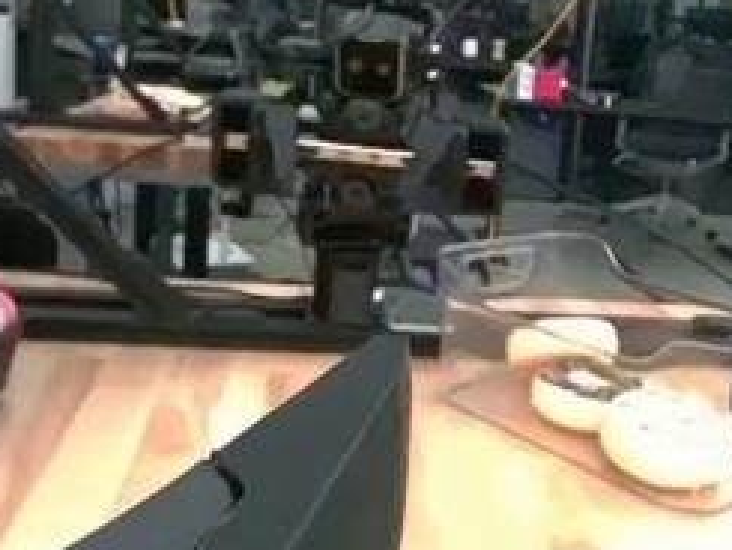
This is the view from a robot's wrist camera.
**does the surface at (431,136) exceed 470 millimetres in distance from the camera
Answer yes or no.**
yes

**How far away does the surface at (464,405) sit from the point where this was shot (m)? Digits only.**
0.698

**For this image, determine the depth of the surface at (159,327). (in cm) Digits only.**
78.6

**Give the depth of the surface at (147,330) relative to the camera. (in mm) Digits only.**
785

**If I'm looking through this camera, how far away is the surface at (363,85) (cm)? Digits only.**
62.5

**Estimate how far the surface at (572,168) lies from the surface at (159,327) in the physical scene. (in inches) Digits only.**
178.3

